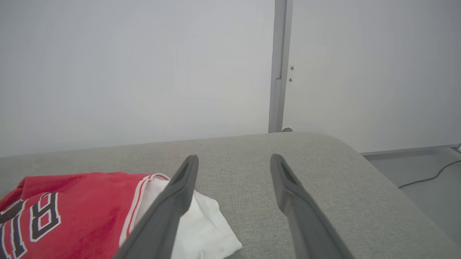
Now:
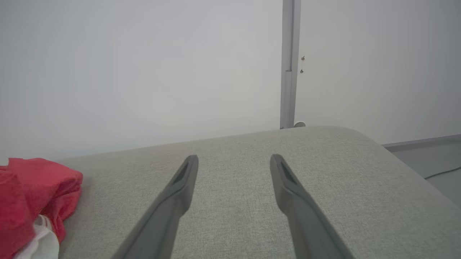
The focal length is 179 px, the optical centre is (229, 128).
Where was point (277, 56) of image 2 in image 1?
[268, 64]
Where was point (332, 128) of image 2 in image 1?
[314, 134]
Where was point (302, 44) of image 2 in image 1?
[292, 54]
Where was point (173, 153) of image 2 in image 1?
[164, 151]
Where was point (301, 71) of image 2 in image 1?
[290, 80]
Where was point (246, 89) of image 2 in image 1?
[237, 93]
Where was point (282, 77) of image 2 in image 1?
[272, 84]
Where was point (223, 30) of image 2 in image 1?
[218, 37]
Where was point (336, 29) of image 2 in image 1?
[323, 43]
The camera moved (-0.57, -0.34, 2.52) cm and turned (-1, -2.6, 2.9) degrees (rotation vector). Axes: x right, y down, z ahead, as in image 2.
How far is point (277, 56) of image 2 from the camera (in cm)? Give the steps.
In image 1: (268, 64)
Lens distortion: small
Corrected for the turn = (268, 64) rotated by (1, 2.6, -2.9) degrees = (273, 58)
Disparity in x = 273 - 277 = -4 px, too small to triangulate
Estimated depth: about 51.8 cm
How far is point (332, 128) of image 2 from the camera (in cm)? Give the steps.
In image 1: (314, 134)
Lens distortion: small
Corrected for the turn = (314, 134) rotated by (1, 2.6, -2.9) degrees = (324, 126)
Disparity in x = 324 - 332 = -8 px, too small to triangulate
Estimated depth: about 43.6 cm
